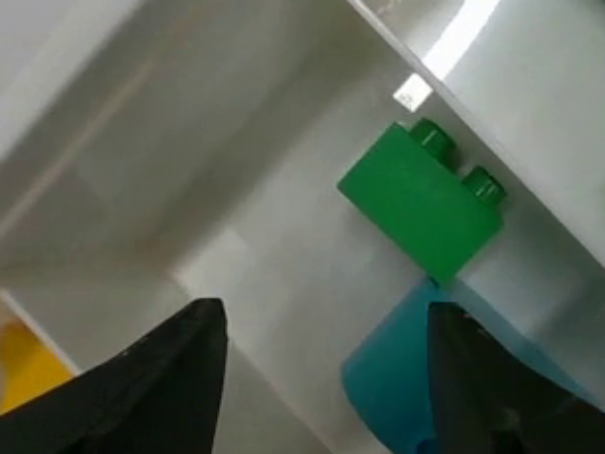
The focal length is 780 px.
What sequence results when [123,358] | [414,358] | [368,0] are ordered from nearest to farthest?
[123,358] → [414,358] → [368,0]

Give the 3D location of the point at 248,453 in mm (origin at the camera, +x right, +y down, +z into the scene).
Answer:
(-13, 54, 185)

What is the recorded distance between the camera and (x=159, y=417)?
4.08 inches

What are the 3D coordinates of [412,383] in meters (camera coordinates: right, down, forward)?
(0.024, 0.034, 0.164)

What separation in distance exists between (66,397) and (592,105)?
0.141 m

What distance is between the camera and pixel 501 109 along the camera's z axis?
18.9 cm

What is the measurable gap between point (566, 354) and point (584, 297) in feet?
0.051

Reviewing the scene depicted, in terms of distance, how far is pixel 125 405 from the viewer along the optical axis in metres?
0.094

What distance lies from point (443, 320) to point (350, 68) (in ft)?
0.286

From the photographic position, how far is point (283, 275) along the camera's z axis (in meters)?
0.209

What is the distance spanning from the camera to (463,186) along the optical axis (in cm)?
16.5

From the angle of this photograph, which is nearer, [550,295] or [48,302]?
[48,302]

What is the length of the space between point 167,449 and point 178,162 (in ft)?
0.313

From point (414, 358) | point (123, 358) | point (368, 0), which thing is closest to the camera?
point (123, 358)

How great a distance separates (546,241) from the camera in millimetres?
190

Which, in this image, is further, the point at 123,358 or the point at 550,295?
the point at 550,295

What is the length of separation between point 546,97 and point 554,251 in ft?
0.126

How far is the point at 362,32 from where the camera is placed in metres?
0.195

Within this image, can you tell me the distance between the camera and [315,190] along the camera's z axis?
0.669 feet

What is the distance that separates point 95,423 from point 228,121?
0.116 m

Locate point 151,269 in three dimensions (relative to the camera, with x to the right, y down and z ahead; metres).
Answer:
(-0.041, 0.012, 0.214)

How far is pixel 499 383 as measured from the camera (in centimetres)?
9.7
